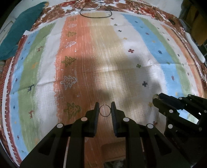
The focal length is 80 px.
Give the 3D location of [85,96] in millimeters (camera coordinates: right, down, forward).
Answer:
(-44, 26, 174)

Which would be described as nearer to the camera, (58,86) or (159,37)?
(58,86)

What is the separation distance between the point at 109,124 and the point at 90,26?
0.345 meters

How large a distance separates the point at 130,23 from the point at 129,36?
13.4cm

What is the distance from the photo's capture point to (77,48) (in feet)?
0.706

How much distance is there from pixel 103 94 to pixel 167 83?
207 millimetres

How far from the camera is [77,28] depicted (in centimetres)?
24.8

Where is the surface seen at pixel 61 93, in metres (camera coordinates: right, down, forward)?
(-0.104, 0.020, 0.168)

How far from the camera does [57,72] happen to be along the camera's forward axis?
0.184 meters

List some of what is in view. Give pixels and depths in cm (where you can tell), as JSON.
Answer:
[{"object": "tan box", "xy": [114, 149], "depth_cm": 13.9}, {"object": "thin silver ring", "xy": [105, 110]}, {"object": "teal towel", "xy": [21, 31]}, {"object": "striped cloth", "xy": [82, 64], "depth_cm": 19.8}, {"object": "white roll", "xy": [194, 47]}]

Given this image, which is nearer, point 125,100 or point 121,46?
point 125,100

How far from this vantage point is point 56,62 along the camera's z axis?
0.194 meters

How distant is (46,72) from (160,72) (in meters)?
0.346

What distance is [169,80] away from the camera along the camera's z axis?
0.672 feet

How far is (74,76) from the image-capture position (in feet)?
0.608

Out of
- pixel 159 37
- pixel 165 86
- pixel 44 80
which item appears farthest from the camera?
pixel 159 37

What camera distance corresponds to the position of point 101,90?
18.3cm

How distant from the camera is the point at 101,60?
8.17 inches
